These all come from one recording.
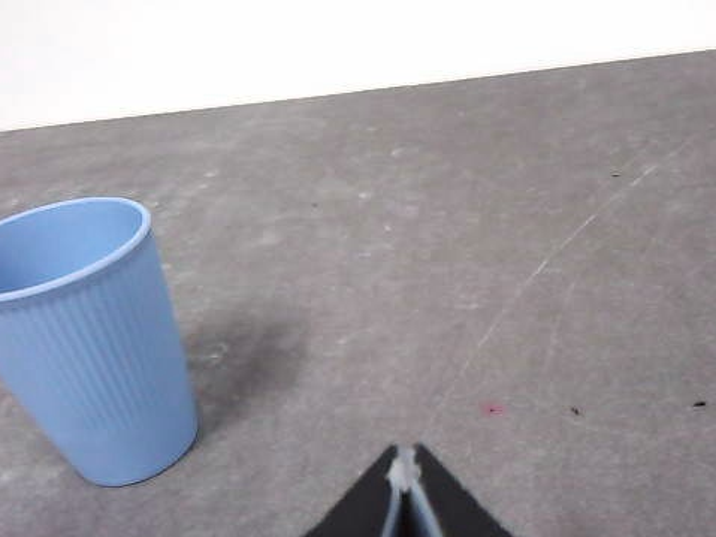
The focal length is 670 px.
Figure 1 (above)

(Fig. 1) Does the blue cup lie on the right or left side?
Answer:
Left.
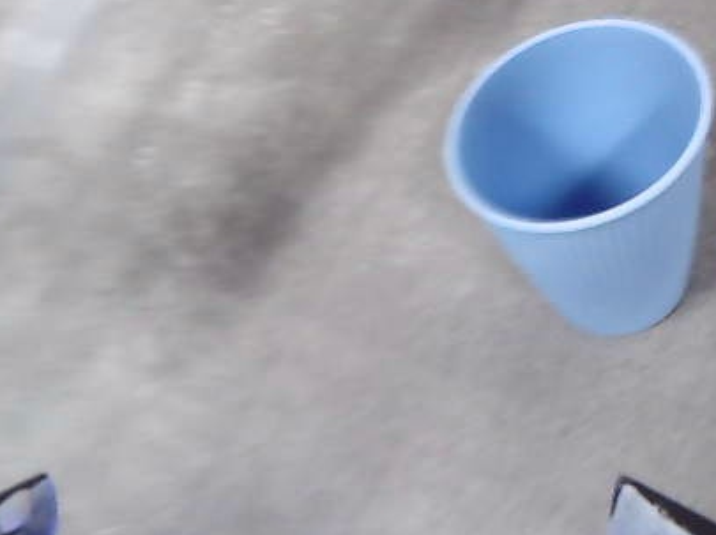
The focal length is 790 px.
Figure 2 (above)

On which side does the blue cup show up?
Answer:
Right.
